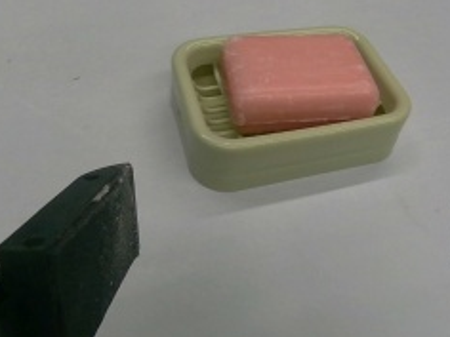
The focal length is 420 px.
Estimate the physical length of the pink soap bar at (300,82) from the picture.
Roughly 75 mm.
how far away is the pink soap bar at (300,82) from the camera in this shot
Roughly 205 mm.
What's the distance to the cream soap dish at (283,157) from the camera position?
Roughly 208 mm.
The pink soap bar at (300,82) from the cream soap dish at (283,157), distance?
Roughly 38 mm.
